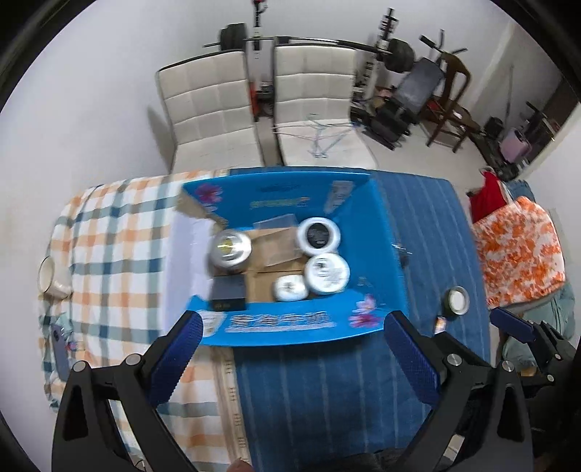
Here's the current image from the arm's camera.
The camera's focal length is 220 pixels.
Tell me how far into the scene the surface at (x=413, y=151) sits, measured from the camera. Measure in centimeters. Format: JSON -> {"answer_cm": 154.3}
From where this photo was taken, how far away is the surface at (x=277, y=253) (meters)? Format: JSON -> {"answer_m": 0.403}
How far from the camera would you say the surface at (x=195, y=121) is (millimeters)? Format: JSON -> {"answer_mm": 827}
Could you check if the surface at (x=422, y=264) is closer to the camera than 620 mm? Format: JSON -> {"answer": true}
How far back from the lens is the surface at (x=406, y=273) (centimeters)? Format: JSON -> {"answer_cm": 40.2}
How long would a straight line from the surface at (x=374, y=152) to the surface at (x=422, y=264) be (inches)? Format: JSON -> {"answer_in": 53.4}
